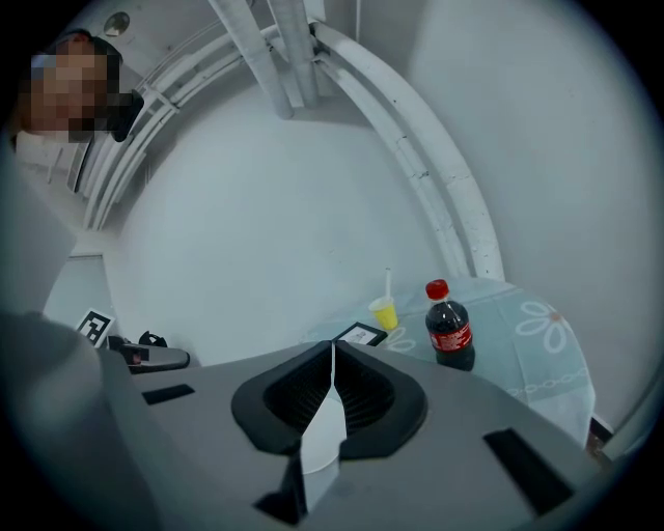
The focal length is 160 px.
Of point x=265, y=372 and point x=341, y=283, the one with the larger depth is point x=341, y=283.
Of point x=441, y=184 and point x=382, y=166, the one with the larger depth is point x=382, y=166.
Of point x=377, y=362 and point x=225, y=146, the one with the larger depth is point x=225, y=146.
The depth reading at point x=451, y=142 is 298 millimeters.
